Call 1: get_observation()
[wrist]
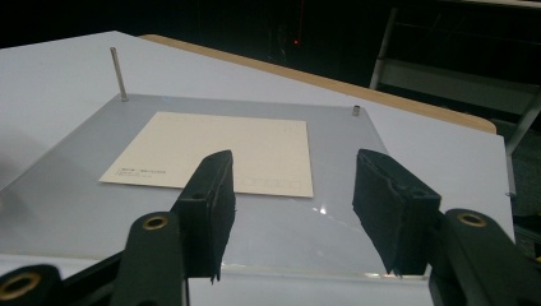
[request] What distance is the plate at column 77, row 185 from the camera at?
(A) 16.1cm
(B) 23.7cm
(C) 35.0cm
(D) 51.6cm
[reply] B
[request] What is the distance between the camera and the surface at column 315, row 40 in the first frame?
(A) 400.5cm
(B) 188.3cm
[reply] B
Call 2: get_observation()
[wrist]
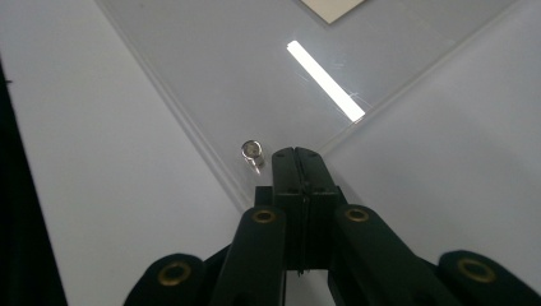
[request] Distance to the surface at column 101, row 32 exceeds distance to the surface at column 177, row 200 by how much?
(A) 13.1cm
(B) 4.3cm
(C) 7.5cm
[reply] B
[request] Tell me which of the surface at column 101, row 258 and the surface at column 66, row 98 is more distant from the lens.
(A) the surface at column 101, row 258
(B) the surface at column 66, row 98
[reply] B
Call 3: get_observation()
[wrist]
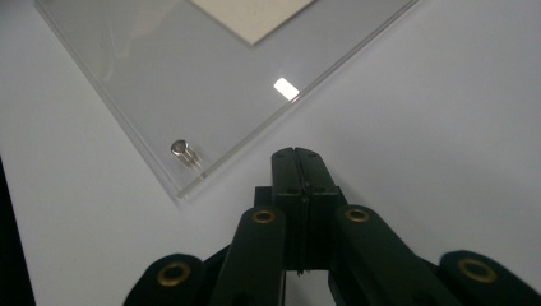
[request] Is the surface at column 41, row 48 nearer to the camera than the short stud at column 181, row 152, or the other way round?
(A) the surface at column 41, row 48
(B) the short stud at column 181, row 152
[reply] B
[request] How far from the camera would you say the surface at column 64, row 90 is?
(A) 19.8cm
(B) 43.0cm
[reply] A
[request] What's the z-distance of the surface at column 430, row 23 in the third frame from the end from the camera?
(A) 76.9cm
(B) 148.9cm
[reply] B
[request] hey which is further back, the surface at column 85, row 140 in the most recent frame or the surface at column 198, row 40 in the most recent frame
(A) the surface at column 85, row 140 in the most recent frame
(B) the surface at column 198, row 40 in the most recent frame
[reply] B
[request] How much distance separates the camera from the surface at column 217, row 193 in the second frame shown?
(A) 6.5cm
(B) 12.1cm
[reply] B
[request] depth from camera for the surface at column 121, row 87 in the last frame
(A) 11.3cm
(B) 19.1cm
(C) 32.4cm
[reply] B
